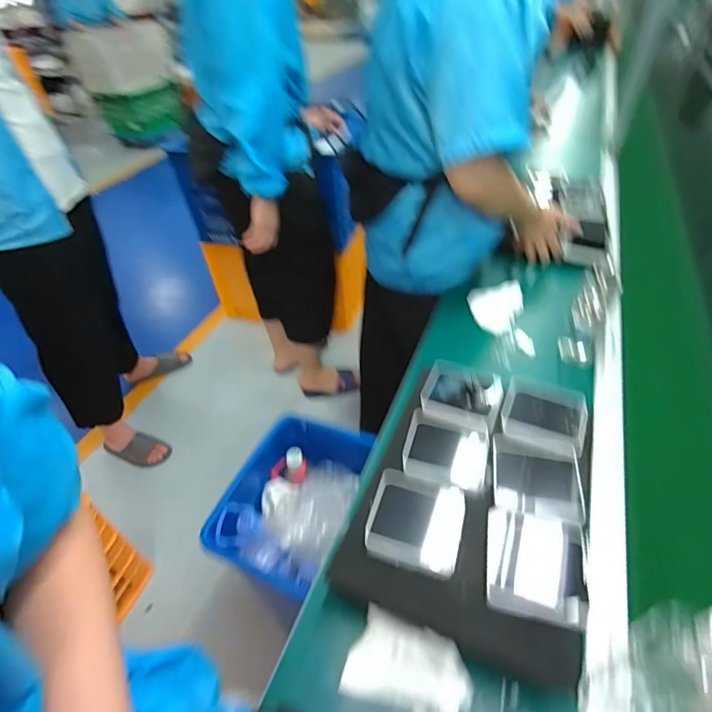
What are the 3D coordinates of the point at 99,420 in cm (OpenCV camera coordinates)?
(-94.0, 23.5, 157.9)

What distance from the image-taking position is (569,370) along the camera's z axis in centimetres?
78.1

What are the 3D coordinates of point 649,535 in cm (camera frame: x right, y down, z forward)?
(74.8, 45.8, 110.3)

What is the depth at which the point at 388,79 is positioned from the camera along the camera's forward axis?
785 mm

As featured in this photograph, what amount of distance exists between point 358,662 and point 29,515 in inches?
14.83

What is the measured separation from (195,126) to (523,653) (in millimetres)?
1299

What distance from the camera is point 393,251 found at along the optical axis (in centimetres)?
90.1

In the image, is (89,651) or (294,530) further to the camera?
(294,530)

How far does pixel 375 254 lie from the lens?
962 mm

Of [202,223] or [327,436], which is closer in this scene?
[327,436]

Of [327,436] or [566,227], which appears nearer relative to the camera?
[327,436]

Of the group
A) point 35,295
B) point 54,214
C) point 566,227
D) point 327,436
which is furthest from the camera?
point 35,295

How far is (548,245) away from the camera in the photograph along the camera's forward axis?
3.156 feet

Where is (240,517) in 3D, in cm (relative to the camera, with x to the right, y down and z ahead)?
(-20.7, 29.0, 77.3)

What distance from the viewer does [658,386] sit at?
42.80 inches

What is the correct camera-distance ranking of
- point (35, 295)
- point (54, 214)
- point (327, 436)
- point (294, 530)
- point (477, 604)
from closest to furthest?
point (477, 604) < point (294, 530) < point (327, 436) < point (54, 214) < point (35, 295)

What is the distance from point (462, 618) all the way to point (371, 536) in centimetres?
12.2

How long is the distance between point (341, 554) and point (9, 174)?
1.165m

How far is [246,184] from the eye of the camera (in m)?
1.061

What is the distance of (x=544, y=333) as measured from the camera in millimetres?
1022

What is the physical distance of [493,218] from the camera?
0.850 metres

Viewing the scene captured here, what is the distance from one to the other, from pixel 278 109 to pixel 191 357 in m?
1.245

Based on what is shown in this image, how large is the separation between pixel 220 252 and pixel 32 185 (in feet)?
2.956
